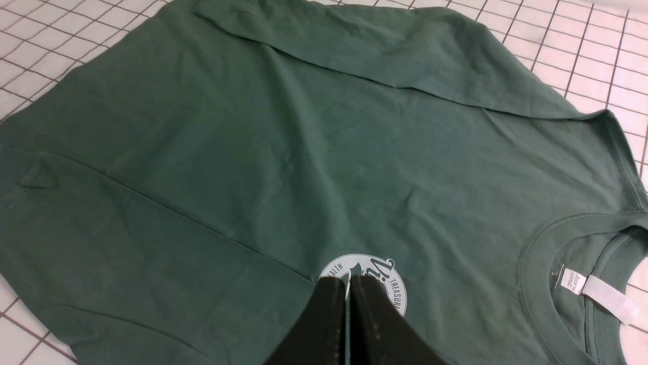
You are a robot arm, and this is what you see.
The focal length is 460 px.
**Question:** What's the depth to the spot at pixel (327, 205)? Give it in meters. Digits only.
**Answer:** 0.467

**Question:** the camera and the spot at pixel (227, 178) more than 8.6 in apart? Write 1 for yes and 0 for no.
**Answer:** 1

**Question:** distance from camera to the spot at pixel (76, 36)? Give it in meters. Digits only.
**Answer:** 0.653

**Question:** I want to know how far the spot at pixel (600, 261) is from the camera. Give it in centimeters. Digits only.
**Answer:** 44.5

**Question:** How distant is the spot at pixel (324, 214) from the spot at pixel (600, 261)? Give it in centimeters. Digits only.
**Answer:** 27.0

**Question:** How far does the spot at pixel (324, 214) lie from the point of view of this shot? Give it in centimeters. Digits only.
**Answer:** 45.8

